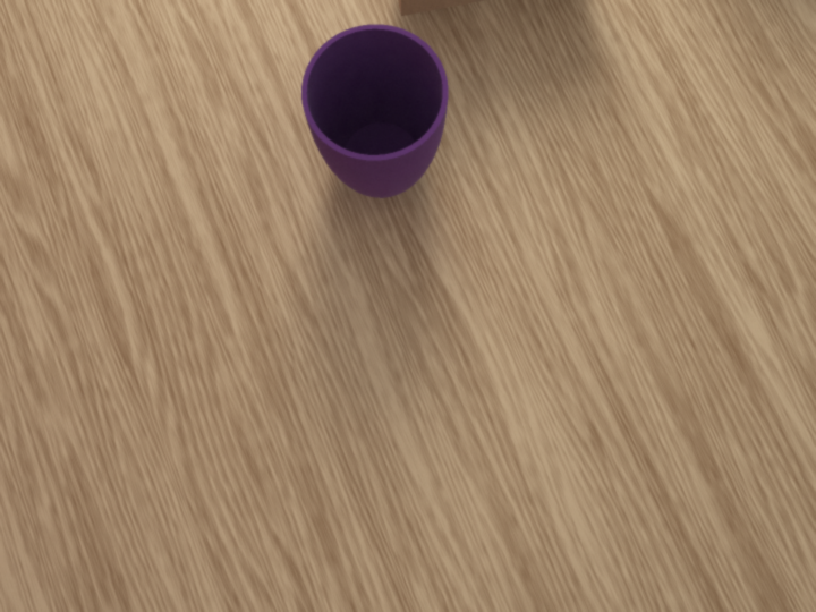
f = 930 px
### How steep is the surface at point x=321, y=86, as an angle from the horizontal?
Approx. 87°

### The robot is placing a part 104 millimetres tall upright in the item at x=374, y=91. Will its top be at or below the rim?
No

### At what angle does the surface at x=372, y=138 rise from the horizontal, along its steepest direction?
Approx. 0°

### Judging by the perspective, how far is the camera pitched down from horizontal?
Approx. 78°

